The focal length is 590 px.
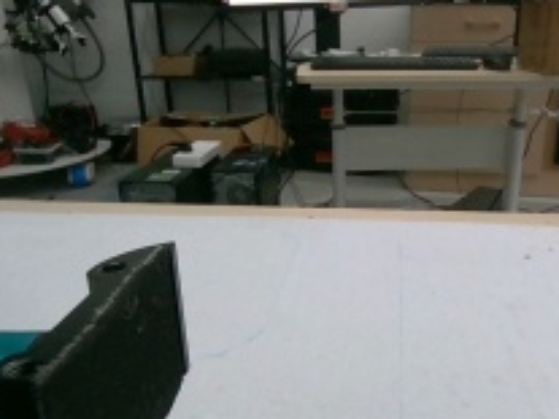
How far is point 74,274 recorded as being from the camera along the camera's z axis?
1.363 feet

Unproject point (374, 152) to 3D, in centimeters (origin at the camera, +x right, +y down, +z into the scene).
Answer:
(32.7, -19.2, 200.0)

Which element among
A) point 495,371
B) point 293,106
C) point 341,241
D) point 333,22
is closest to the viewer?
point 495,371

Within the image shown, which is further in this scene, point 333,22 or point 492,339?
point 333,22

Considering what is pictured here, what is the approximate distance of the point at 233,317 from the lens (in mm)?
340

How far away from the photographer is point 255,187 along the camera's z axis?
181.9cm

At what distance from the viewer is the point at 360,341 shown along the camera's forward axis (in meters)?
0.30

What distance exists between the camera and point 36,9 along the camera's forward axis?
304.7 cm

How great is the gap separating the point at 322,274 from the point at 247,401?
0.14 meters

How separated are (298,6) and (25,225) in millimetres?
1441

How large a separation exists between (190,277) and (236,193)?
4.689 feet

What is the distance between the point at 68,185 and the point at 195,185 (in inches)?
54.50

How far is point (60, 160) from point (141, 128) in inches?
17.13

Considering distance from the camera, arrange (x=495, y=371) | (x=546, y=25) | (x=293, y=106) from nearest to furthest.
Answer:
(x=495, y=371) → (x=546, y=25) → (x=293, y=106)

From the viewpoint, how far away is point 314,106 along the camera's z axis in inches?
104.55

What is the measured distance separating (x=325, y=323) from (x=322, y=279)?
0.182ft

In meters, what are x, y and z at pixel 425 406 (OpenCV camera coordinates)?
(0.064, 0.087, 0.248)

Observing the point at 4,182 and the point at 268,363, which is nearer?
the point at 268,363

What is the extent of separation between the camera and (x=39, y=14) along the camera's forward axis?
9.976 ft

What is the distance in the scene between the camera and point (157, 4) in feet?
11.09

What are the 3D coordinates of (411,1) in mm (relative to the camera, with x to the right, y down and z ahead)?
(399, -619, 1758)

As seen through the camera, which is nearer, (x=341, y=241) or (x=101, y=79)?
(x=341, y=241)

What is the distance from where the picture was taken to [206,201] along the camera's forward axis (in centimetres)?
180.9
